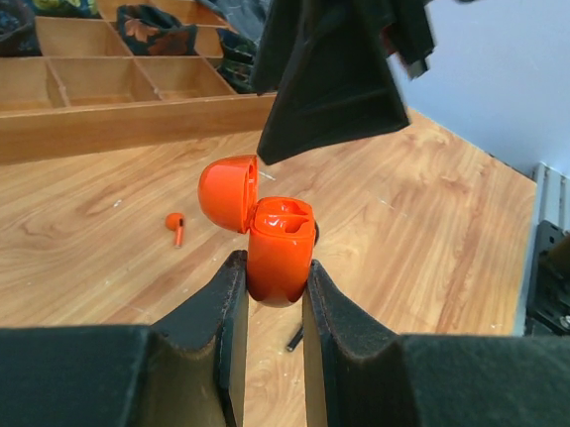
What is the distance between the camera and pixel (304, 36)?
160 millimeters
What is the distance between the camera and pixel (324, 74)?
174 millimeters
What is the distance between the camera and pixel (387, 118)?
186 millimeters
